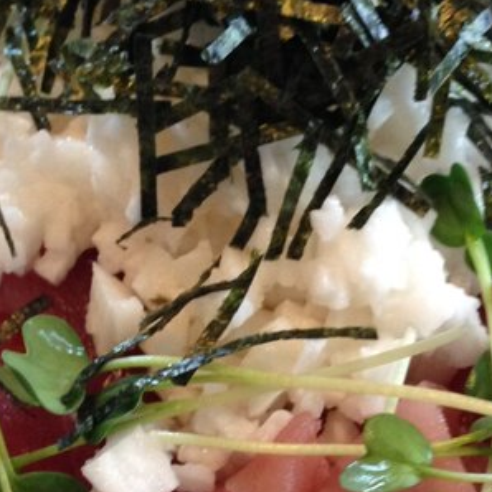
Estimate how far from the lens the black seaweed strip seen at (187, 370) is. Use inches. 8.9
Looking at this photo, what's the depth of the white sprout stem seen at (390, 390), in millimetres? 227
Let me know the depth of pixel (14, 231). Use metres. 0.242
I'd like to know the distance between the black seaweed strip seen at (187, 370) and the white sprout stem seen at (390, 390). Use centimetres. 2.6
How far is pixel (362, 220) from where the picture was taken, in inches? 9.3
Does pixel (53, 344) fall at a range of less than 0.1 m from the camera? no
